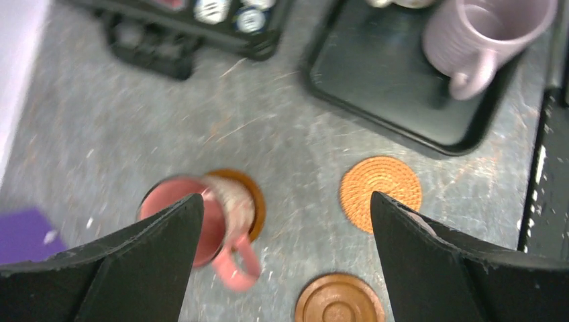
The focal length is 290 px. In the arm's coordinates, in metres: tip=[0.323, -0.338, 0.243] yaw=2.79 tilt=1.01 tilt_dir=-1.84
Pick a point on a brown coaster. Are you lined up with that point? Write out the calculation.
Brown coaster: pixel (382, 174)
Going straight down, the gripper lands at: (310, 196)
Offset right in the picture ≈ 0.090 m
Offset up in the picture ≈ 0.027 m
Picture right, in the arm's axes = (cos(yaw), sin(yaw)) = (cos(2.79), sin(2.79)) = (-0.939, 0.344)
Picture up, in the arm's axes = (-sin(yaw), cos(yaw)) = (-0.344, -0.939)
Move = offset right × picture right + offset up × picture up = 0.090 × (-0.939, 0.344) + 0.027 × (-0.344, -0.939) = (-0.094, 0.006) m
Target = tip + move = (0.323, -0.338) + (-0.094, 0.006) = (0.229, -0.332) m
Length of the move = √((-0.094)² + 0.006²) = 0.094 m
Lined up (within 0.02 m)? 0.094 ≥ 0.02, so no
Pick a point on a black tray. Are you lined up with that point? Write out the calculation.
Black tray: pixel (368, 72)
Going straight down, the gripper lands at: (310, 196)
Offset right in the picture ≈ 0.079 m
Offset up in the picture ≈ 0.162 m
Picture right, in the arm's axes = (cos(yaw), sin(yaw)) = (cos(2.79), sin(2.79)) = (-0.939, 0.344)
Picture up, in the arm's axes = (-sin(yaw), cos(yaw)) = (-0.344, -0.939)
Move = offset right × picture right + offset up × picture up = 0.079 × (-0.939, 0.344) + 0.162 × (-0.344, -0.939) = (-0.130, -0.125) m
Target = tip + move = (0.323, -0.338) + (-0.130, -0.125) = (0.193, -0.463) m
Length of the move = √((-0.130)² + (-0.125)²) = 0.180 m
Lined up (within 0.02 m)? 0.180 ≥ 0.02, so no
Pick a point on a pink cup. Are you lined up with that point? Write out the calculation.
Pink cup: pixel (228, 206)
Going straight down, the gripper lands at: (310, 196)
Offset right in the picture ≈ -0.068 m
Offset up in the picture ≈ -0.008 m
Picture right, in the arm's axes = (cos(yaw), sin(yaw)) = (cos(2.79), sin(2.79)) = (-0.939, 0.344)
Picture up, in the arm's axes = (-sin(yaw), cos(yaw)) = (-0.344, -0.939)
Move = offset right × picture right + offset up × picture up = -0.068 × (-0.939, 0.344) + (-0.008) × (-0.344, -0.939) = (0.067, -0.016) m
Target = tip + move = (0.323, -0.338) + (0.067, -0.016) = (0.390, -0.354) m
Length of the move = √(0.067² + (-0.016)²) = 0.069 m
Lined up (within 0.02 m)? 0.069 ≥ 0.02, so no
